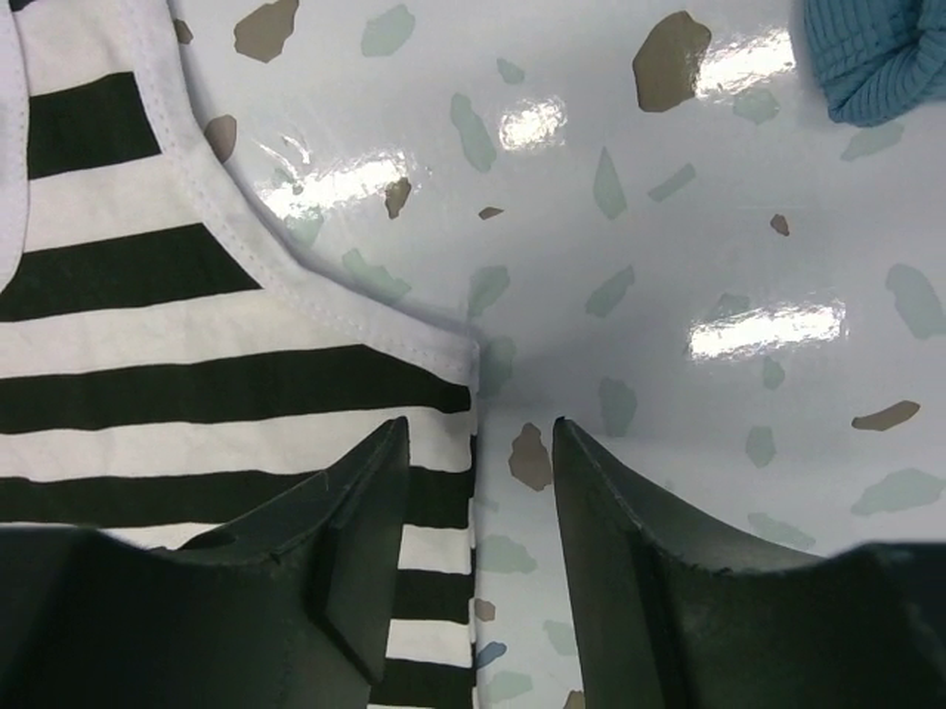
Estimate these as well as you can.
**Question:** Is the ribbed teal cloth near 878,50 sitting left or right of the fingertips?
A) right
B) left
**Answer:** A

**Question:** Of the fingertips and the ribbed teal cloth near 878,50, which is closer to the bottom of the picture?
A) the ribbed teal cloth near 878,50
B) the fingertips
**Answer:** B

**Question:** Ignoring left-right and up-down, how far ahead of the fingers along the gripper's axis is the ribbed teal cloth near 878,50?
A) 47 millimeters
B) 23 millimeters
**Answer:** B

